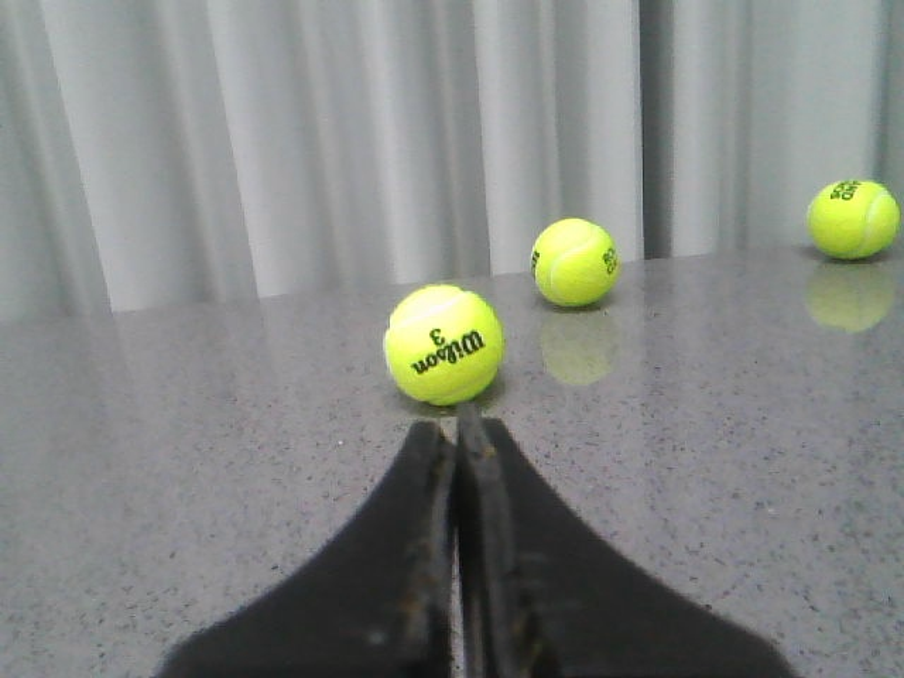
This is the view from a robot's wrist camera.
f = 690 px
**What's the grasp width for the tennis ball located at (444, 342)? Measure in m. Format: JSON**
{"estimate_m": 0.066}

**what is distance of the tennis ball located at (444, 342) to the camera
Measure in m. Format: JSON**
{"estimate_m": 0.370}

